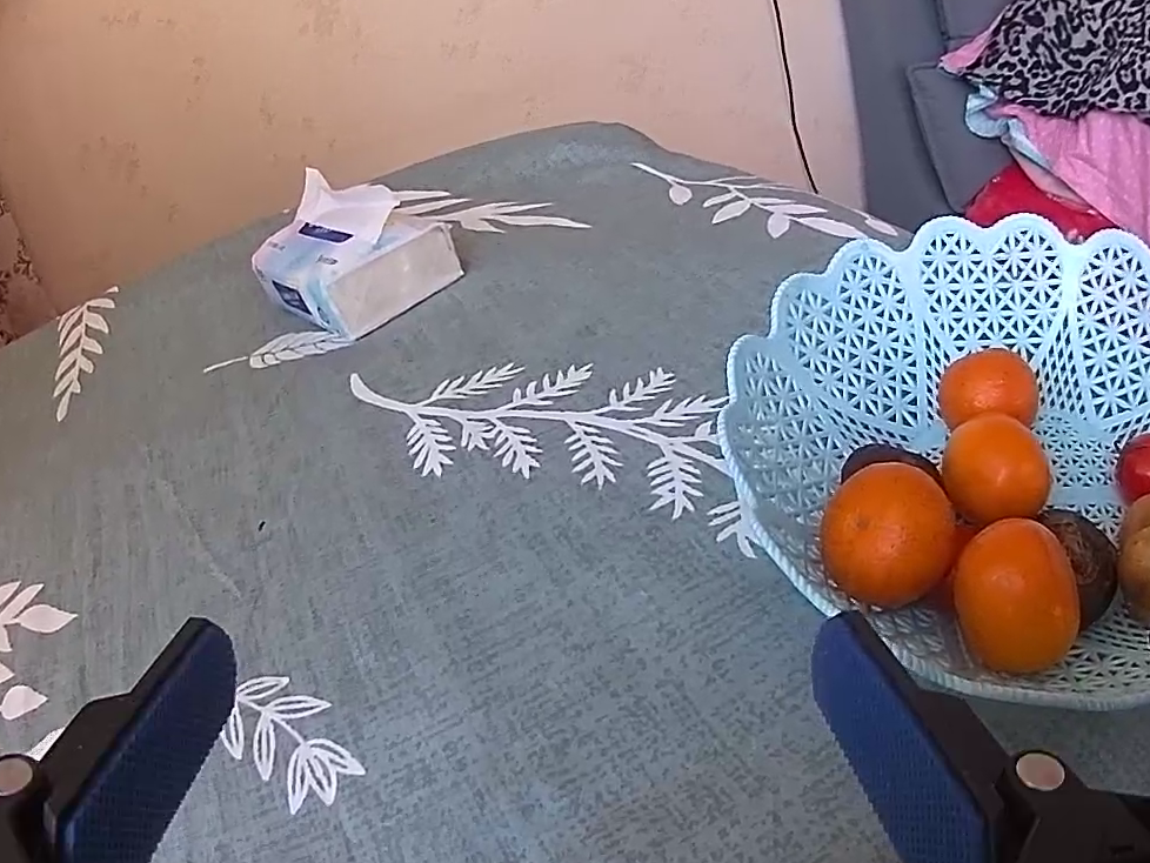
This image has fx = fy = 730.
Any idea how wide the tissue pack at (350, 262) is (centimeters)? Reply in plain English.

To fit around the tissue pack at (350, 262), the fingers should spread 9 cm.

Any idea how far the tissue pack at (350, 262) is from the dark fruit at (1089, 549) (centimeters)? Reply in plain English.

Going straight from the tissue pack at (350, 262) to the dark fruit at (1089, 549) covers 38 cm.

